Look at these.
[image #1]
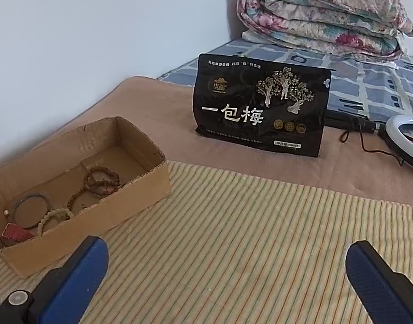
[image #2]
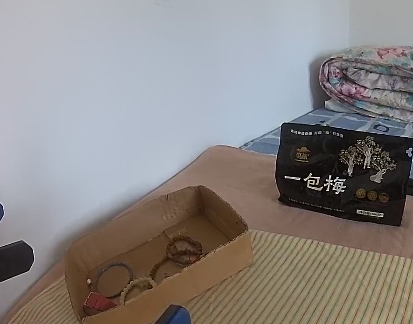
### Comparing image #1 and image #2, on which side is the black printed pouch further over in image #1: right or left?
left

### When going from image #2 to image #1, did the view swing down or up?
down

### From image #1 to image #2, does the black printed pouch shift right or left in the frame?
right

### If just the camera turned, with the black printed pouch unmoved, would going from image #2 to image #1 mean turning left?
no

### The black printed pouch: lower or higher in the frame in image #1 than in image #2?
higher

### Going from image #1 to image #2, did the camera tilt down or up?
up

